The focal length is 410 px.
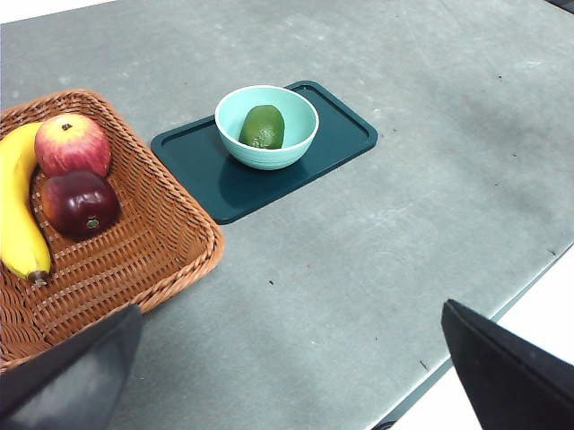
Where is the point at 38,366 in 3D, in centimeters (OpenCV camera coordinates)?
(-5.4, 3.2, 8.6)

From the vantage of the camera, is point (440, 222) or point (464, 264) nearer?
point (464, 264)

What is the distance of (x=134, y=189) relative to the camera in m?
0.433

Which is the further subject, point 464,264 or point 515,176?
point 515,176

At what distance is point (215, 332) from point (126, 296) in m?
0.087

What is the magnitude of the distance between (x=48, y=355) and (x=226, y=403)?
0.267 m

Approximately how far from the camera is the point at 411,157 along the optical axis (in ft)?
1.753

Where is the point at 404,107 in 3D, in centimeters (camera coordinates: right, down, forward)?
(16.2, -15.8, 60.0)

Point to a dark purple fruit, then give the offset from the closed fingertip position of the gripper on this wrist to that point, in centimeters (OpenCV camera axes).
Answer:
[82, 202], offset (-19.1, -4.1, 24.5)

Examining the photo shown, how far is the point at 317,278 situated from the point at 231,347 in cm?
10.7

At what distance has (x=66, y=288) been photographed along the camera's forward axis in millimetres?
368

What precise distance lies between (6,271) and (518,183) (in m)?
0.573

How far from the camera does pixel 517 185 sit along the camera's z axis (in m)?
0.519

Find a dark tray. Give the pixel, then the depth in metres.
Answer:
(345, 134), 0.545 metres

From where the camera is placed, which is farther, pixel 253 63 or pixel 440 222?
pixel 253 63

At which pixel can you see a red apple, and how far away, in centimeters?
(73, 144), 39.5 centimeters

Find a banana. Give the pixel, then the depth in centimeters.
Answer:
[18, 216], 36.9 centimeters

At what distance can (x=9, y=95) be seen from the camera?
0.539 meters

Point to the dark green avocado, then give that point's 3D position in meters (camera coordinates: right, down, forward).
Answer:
(262,125), at (-0.037, -0.105, 0.474)

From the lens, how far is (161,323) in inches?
14.35

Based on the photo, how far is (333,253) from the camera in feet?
1.404

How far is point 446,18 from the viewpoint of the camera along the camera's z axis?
0.791 metres
